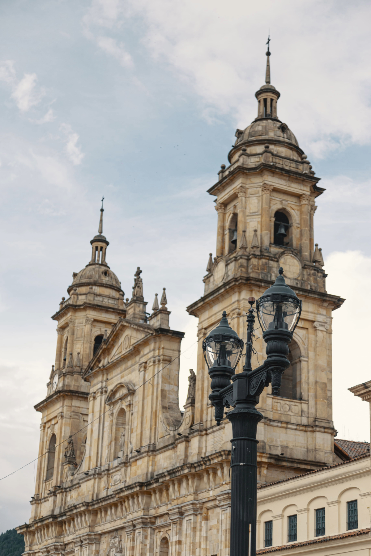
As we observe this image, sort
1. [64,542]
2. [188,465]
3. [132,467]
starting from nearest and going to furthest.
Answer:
[188,465], [132,467], [64,542]

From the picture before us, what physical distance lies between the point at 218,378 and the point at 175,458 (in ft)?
77.2

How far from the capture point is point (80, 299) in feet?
181

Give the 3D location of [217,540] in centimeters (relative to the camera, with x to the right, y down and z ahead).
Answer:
(120, 996, 3123)

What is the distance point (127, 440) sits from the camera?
136 ft

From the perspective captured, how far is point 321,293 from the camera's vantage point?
35.0 m

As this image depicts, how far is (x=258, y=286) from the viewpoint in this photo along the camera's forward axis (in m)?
34.2

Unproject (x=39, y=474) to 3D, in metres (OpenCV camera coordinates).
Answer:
(-9.66, 13.00, 54.34)

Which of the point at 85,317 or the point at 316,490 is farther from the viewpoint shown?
the point at 85,317

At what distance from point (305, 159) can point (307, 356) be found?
32.2 ft

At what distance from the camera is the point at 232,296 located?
113 feet

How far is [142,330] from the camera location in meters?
41.7

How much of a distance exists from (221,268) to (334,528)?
14.1m

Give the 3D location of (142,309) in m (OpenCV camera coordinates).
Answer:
(-2.30, 1.70, 44.62)

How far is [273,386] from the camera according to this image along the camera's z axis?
1138 cm

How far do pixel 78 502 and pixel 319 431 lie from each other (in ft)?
59.3

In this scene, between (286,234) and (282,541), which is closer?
(282,541)

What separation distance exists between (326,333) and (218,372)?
2266 cm

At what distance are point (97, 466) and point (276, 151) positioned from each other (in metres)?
19.3

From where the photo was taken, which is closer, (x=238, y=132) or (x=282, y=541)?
(x=282, y=541)

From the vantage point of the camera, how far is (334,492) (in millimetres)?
25391

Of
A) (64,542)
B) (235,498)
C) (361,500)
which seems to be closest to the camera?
(235,498)

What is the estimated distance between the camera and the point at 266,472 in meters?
31.2
